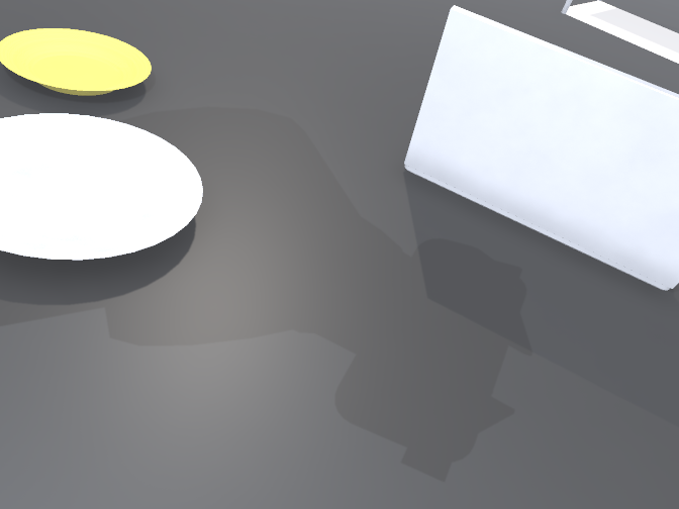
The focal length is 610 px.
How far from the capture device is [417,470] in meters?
0.406

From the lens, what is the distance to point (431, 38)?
1.173m

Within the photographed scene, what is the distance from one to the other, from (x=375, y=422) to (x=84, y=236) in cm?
27.5

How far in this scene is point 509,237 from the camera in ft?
2.200

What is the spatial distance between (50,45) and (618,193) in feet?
2.170

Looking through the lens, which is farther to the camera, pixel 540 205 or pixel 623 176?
pixel 540 205

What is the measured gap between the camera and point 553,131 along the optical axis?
0.603 m

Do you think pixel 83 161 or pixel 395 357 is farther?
pixel 83 161

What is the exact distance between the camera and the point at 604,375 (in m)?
0.532

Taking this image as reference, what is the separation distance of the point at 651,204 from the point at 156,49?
633 millimetres

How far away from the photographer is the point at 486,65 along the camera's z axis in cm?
59.0

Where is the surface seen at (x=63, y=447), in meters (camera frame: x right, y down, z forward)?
(-0.162, 0.113, 0.354)

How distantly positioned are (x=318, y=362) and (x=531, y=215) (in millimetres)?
348

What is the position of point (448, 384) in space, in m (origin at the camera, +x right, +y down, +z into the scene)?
(0.085, 0.101, 0.474)

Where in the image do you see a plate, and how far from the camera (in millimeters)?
(62, 186), 533 millimeters

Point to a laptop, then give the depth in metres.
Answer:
(587, 150), 0.599 metres

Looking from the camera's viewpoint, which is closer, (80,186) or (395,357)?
(395,357)

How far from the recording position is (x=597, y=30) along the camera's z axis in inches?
63.31

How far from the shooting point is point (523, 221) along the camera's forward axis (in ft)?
2.284
